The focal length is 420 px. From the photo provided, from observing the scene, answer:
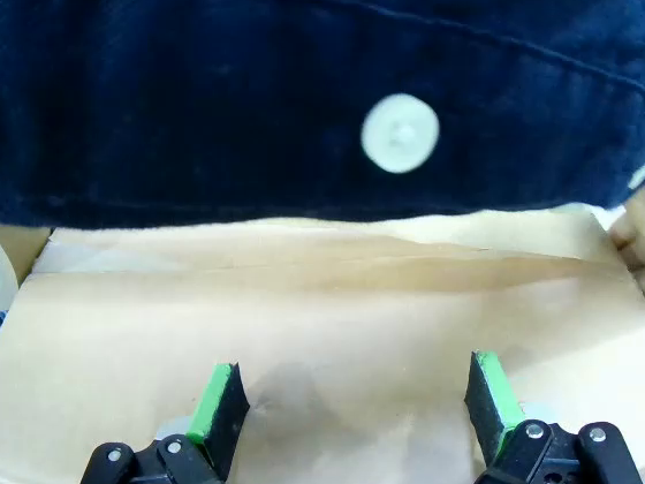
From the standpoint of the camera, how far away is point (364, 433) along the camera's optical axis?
14.4 cm

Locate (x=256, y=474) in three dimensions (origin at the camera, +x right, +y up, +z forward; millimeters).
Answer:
(-23, -82, 131)

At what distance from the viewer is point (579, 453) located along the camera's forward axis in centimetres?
8.4

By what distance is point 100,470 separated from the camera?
83 millimetres

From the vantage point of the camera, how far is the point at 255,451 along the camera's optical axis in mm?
137

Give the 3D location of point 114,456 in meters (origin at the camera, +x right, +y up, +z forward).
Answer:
(-0.053, -0.055, 0.088)

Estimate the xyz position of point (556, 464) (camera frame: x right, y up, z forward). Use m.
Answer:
(0.060, -0.057, 0.085)

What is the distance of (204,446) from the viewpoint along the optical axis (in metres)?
0.102

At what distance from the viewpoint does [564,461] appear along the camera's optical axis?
3.30 inches

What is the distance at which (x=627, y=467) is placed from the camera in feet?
0.231

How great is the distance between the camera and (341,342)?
17.4 cm

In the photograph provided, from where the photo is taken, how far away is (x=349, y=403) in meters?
0.153
